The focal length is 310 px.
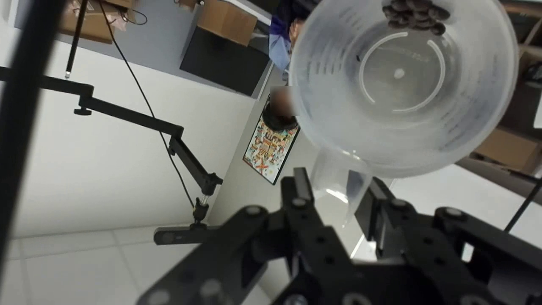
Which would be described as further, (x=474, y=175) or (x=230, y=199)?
(x=230, y=199)

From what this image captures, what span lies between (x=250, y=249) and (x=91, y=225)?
319.0cm

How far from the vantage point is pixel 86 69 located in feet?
6.516

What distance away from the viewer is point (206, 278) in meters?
0.087

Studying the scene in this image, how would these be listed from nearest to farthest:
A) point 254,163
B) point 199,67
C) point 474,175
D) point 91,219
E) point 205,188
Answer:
point 205,188
point 474,175
point 199,67
point 91,219
point 254,163

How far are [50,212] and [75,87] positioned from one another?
226.0 centimetres

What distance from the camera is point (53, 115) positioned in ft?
6.814

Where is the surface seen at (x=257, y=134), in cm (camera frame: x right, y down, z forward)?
(-14.3, -19.1, 317.2)

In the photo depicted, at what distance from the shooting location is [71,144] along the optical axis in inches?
88.78

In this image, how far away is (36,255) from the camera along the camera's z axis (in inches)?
96.26

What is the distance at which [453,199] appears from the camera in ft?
6.524

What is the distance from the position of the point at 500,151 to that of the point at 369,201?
1.871 m

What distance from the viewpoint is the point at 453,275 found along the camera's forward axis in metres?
0.080

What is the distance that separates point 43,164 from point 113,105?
1936 millimetres

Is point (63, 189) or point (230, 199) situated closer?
point (63, 189)

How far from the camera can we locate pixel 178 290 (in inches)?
3.27

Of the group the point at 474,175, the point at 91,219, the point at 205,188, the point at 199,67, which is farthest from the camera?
the point at 91,219

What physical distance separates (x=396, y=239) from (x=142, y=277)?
316.6 cm

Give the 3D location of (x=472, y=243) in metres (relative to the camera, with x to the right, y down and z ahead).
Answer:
(0.070, 0.031, 0.108)

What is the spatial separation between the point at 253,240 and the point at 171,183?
3.113 meters

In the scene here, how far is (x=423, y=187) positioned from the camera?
2.114m

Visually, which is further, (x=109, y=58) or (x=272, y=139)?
(x=272, y=139)

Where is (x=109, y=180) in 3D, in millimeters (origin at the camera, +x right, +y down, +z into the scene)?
(-1363, 233, 2626)
